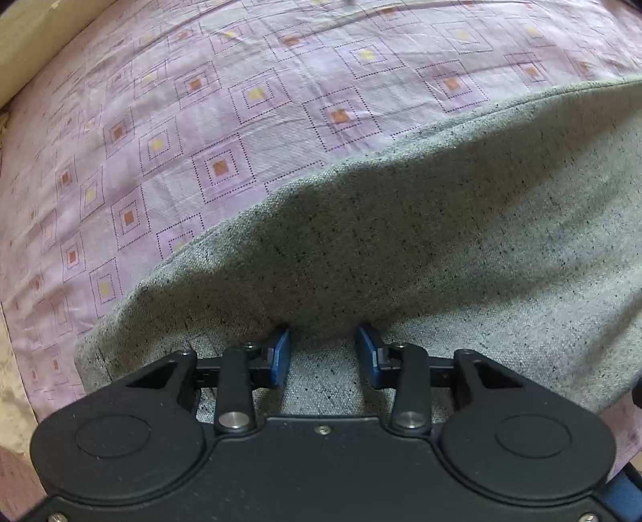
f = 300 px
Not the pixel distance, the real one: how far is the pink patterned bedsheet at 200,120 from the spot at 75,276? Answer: 171 mm
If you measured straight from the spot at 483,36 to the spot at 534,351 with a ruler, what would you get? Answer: 231 mm
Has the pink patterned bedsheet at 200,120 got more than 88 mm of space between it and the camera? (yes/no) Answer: Yes
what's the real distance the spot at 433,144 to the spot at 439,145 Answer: 3 mm
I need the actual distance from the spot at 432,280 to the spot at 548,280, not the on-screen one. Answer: 70 mm
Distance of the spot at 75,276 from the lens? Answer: 192 mm
